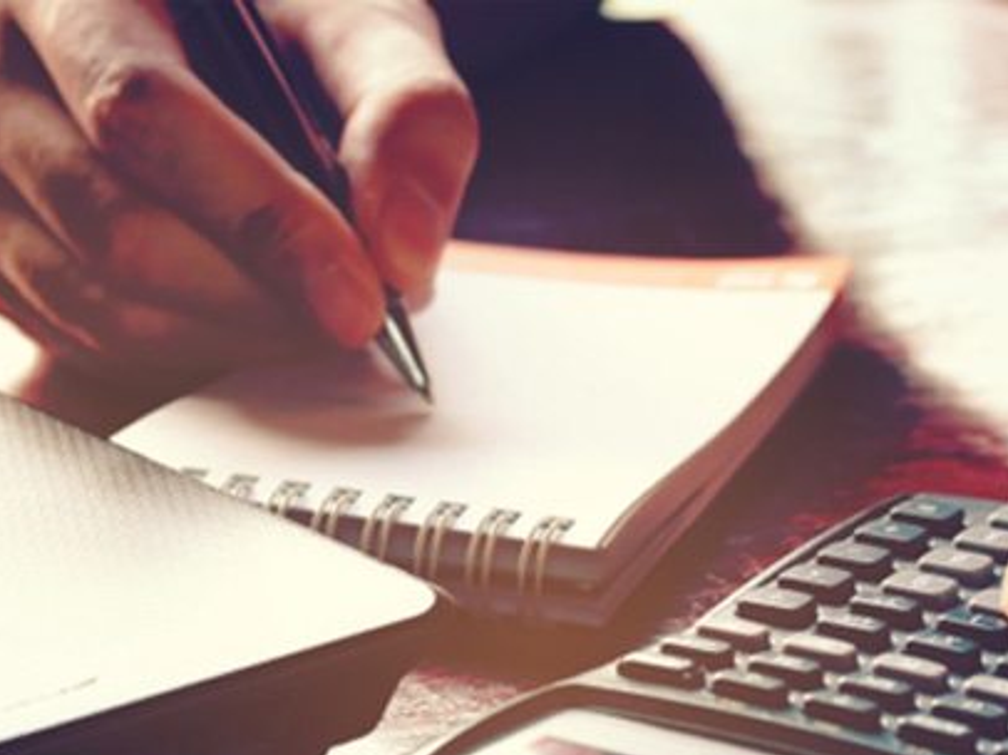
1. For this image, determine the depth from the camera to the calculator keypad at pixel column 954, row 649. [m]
~0.431 meters
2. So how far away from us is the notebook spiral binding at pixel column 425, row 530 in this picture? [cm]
~49.3 centimeters
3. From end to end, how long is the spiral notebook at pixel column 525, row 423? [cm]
~12.3 centimeters
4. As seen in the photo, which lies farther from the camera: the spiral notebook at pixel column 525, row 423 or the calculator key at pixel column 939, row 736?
the spiral notebook
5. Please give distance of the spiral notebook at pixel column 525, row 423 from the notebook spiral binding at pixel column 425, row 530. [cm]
~5.3 centimeters
